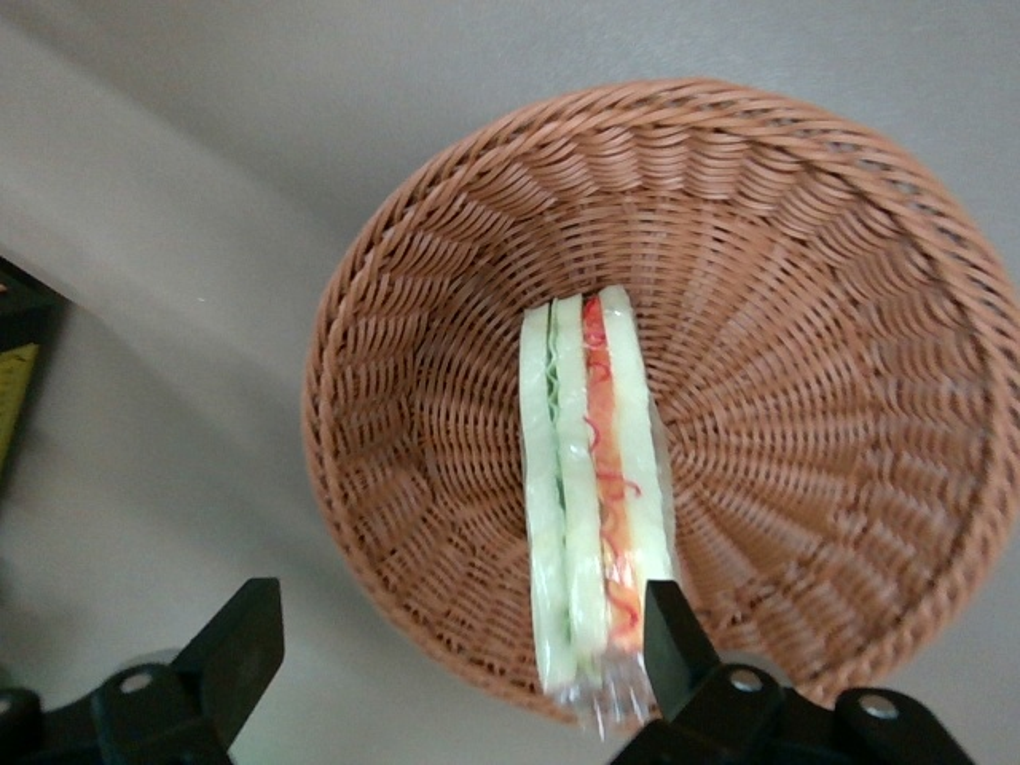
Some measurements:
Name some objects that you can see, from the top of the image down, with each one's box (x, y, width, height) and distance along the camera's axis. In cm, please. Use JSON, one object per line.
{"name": "brown wicker basket", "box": [304, 80, 716, 636], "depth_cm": 26.7}
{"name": "black yellow box", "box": [0, 257, 62, 232], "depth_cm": 30.8}
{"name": "wrapped sandwich", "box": [520, 287, 156, 445], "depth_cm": 22.4}

